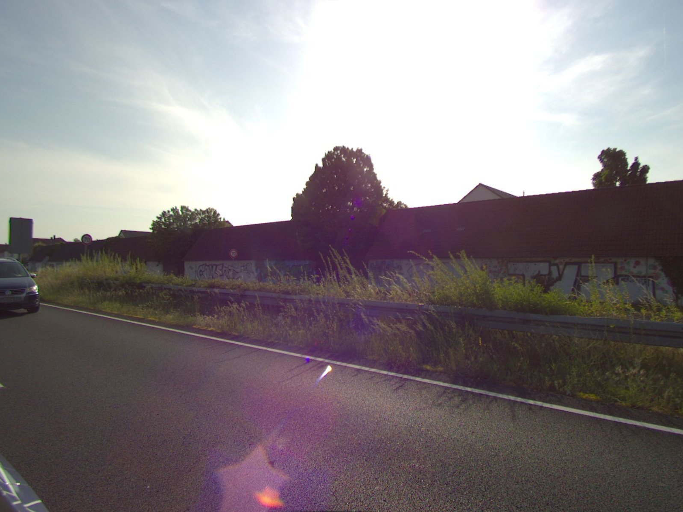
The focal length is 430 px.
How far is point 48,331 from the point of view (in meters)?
9.42

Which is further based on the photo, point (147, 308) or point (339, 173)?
point (339, 173)

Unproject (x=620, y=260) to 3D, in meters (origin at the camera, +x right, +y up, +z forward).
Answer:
(14.56, -0.25, 22.48)

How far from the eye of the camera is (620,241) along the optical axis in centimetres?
2275

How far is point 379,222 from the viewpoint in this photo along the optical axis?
1435 inches

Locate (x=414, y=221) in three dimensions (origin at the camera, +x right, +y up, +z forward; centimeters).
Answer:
(570, 263, 3346)

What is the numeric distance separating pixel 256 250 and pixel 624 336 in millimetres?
41108

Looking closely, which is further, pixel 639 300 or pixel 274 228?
pixel 274 228

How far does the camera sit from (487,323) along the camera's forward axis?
22.6 ft

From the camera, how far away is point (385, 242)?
33.6m

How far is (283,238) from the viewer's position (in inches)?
1699

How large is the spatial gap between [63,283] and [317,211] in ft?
60.9

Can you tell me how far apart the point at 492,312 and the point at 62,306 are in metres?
14.7

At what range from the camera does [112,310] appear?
13.1 metres

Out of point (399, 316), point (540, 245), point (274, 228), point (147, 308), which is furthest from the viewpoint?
point (274, 228)

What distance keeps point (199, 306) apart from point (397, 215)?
83.1 feet

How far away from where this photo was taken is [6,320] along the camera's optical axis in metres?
11.4

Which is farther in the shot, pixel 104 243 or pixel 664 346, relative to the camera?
pixel 104 243

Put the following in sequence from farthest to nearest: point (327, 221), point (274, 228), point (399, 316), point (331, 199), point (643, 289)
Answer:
point (274, 228), point (327, 221), point (331, 199), point (643, 289), point (399, 316)

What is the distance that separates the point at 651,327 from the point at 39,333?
37.0ft

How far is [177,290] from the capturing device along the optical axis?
13.7 m

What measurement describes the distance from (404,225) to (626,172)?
18285mm

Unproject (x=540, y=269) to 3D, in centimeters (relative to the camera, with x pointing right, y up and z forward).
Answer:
(1165, -76, 2509)
